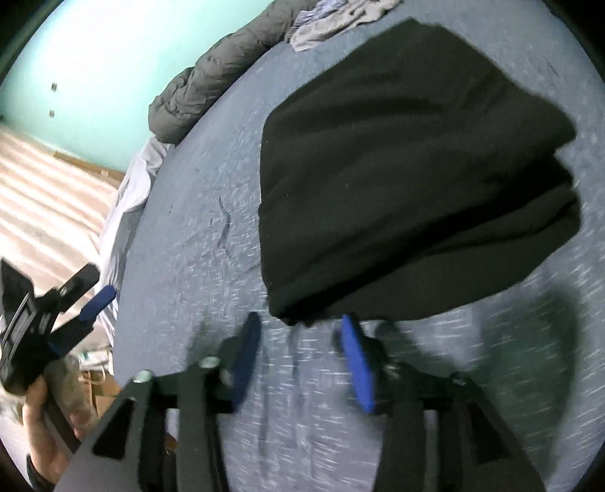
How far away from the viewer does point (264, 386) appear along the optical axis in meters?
0.172

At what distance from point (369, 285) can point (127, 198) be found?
1409 millimetres

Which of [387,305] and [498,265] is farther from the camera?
[387,305]

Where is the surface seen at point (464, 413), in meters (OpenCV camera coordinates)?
(0.053, 0.052, 0.048)

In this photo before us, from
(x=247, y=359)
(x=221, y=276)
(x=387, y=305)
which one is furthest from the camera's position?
(x=221, y=276)

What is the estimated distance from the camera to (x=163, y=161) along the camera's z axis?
105.1 centimetres

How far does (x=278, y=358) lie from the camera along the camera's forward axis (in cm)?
17.2

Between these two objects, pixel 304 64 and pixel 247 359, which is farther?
pixel 304 64

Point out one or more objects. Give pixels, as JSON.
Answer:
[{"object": "black garment", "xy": [416, 170]}]

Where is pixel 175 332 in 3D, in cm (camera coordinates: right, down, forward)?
(-19.4, 11.6, 30.5)

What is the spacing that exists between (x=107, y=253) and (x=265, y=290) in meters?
1.051

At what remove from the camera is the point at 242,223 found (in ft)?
0.866

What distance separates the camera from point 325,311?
158mm

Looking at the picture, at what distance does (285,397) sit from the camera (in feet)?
0.511

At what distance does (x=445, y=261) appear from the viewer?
0.113 metres

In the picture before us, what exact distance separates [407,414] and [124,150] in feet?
6.920

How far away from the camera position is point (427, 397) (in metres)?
0.061

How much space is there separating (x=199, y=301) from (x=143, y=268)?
0.416m
